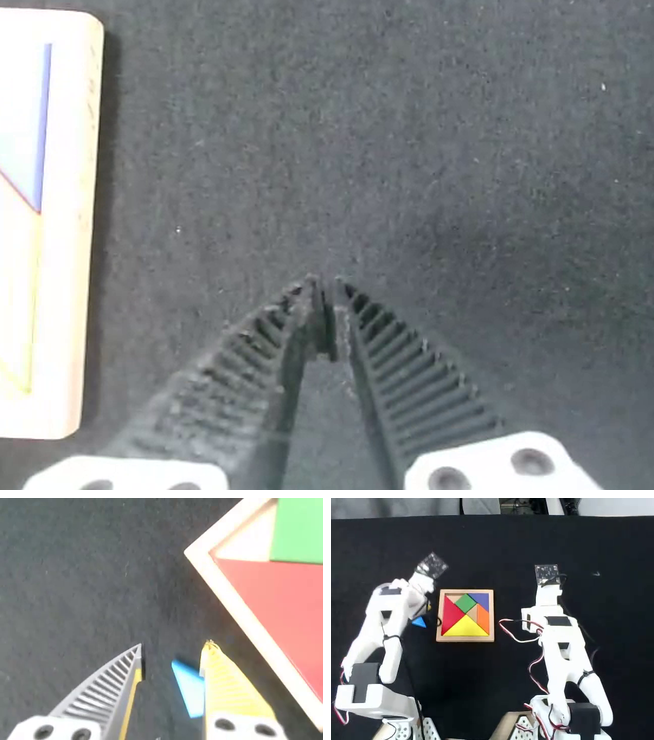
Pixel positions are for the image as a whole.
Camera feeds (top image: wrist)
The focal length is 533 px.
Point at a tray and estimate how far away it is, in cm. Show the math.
Location: (65, 217)
Endpoints: (48, 9), (48, 438)
Size in pixels = 438 - 9 = 429 px
Real size ≈ 12.0 cm
Distance from the camera = focal length · real size / size in pixels = 533 · 12.0 / 429 = 14.9 cm
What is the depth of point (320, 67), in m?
0.162
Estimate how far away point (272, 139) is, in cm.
16.0
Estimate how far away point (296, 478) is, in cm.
15.4
